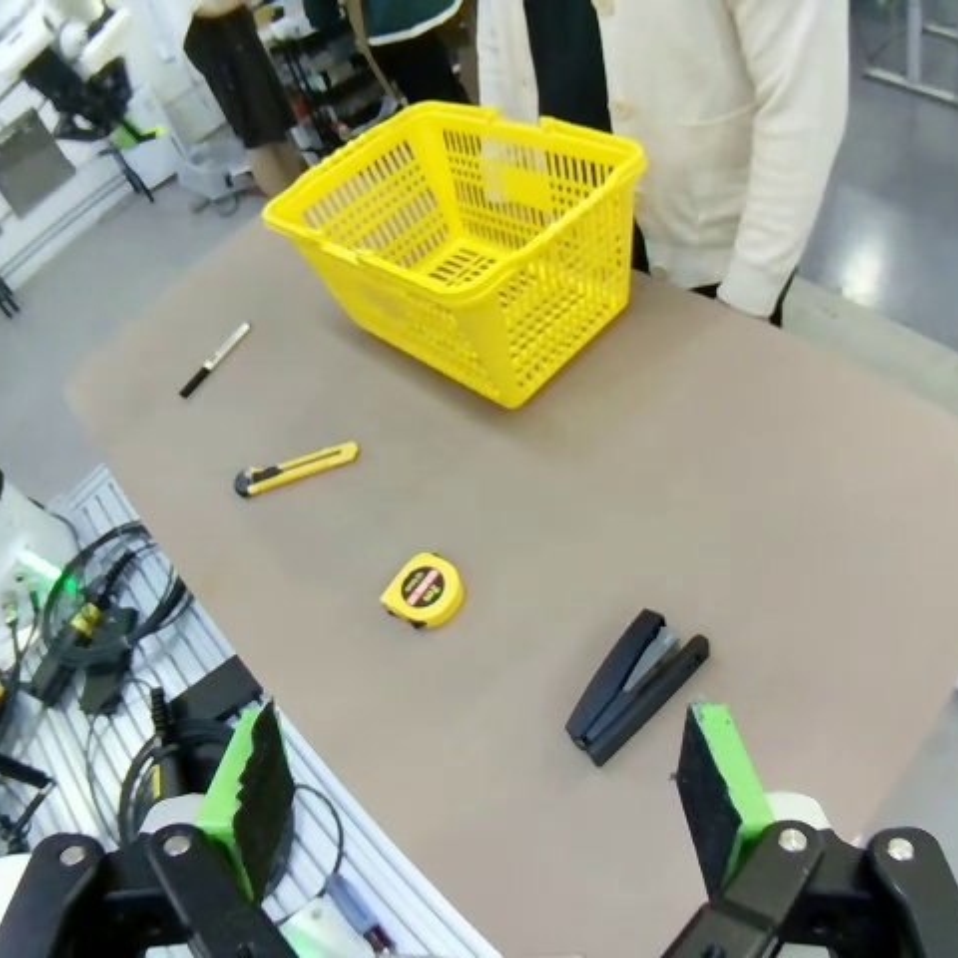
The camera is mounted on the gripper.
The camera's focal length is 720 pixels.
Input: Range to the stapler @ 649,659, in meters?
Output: 0.512 meters
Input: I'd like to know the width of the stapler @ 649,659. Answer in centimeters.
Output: 5.3 centimeters
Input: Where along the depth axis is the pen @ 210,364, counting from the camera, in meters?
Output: 0.913 meters
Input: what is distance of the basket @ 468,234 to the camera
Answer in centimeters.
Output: 88.9 centimeters
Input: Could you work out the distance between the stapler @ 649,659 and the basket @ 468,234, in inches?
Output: 23.9 inches
